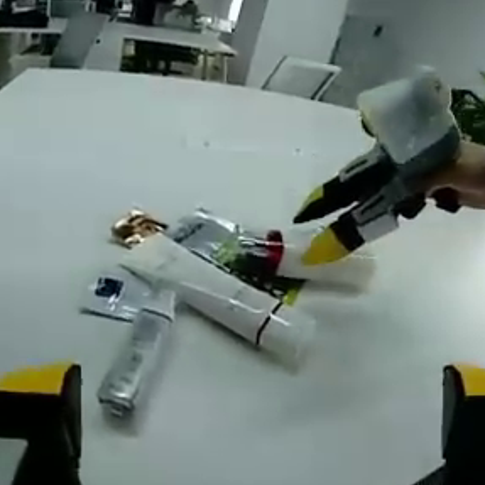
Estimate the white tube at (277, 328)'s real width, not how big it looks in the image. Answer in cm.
around 4.3 cm
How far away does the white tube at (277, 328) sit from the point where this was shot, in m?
around 0.278 m
